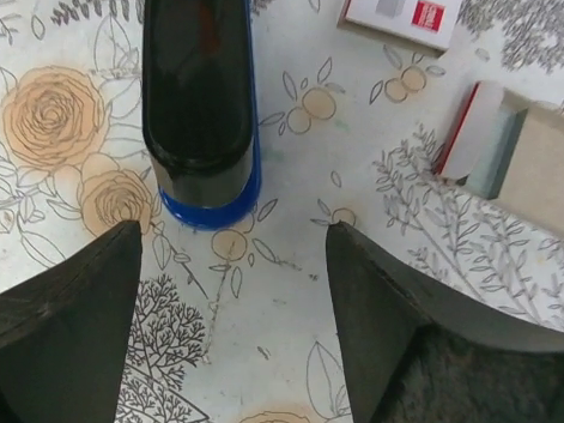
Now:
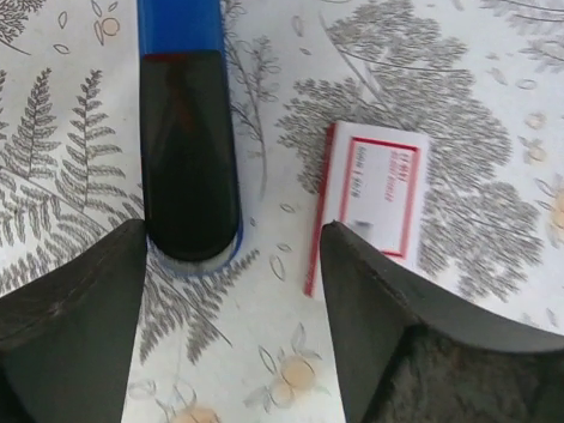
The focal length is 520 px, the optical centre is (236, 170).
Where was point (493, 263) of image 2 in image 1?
[545, 32]
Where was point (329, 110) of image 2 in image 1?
out of view
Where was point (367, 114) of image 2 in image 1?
out of view
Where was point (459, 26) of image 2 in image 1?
out of view
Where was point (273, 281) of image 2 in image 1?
[309, 10]
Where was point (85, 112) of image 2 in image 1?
out of view
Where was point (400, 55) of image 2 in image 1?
out of view
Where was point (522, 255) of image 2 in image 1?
out of view
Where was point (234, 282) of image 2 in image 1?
[268, 4]
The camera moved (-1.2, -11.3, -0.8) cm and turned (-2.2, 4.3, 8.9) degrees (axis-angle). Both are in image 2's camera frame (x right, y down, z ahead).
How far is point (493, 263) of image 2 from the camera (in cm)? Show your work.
Same point in image 1: (545, 32)
Lens distortion: small
Without the rotation = (545, 32) rotated by (2.2, -4.3, -8.9) degrees = (472, -26)
Disparity in y = -26 - 263 = -289 px
Pixels from centre = -26 - 170 = -196 px
Depth = (focal length * move down - pixels from centre * move ahead) / disparity = (520 * (-11.3) - (-196) * (-0.8)) / (-289) = (-5876 - 156.8) / (-289) = -6032.8 / (-289) = 20.9 cm
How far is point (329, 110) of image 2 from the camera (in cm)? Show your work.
Same point in image 1: out of view, so can't triangulate
Depth ~ 21.0 cm
